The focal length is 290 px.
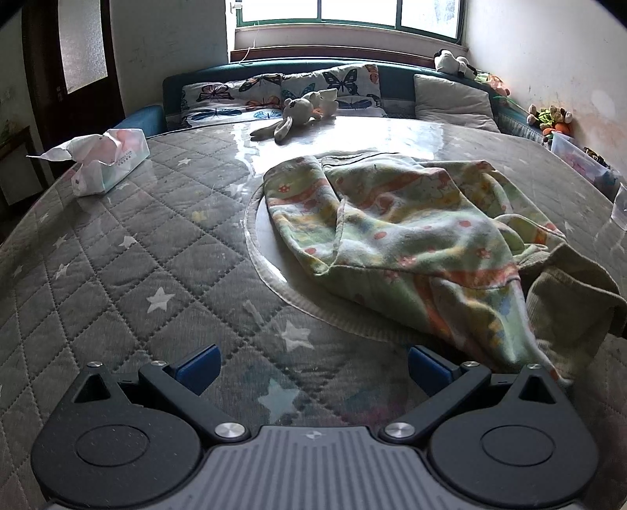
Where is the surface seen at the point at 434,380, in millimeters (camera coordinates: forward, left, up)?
(107, -49, -43)

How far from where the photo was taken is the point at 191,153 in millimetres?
395

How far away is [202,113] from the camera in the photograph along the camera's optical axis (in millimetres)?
1327

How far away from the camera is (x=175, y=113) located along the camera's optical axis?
1.40 meters

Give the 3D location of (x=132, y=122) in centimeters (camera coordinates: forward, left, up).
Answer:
(108.7, 90.9, 75.7)

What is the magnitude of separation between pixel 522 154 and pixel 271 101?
1381mm

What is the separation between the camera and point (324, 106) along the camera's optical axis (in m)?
0.51

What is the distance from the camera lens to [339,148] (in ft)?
1.31

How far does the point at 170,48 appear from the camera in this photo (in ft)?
4.01

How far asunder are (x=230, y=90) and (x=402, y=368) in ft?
5.61

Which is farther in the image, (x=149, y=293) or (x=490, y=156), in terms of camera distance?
(x=490, y=156)

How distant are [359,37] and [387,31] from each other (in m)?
0.27

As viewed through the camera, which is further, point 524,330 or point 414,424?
point 524,330

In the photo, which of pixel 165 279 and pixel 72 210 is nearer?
pixel 165 279

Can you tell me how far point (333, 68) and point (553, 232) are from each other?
5.499ft

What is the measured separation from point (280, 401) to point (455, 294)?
120 mm

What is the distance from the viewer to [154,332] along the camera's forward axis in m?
0.18

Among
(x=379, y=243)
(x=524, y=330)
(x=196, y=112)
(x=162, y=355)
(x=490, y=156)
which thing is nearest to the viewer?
(x=524, y=330)

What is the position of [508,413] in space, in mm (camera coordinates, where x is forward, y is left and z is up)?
(57, -50, -36)

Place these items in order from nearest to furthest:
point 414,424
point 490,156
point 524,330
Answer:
point 414,424, point 524,330, point 490,156

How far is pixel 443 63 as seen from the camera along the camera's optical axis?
4.892 ft

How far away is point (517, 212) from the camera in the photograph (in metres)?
0.23

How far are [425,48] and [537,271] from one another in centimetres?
278.2
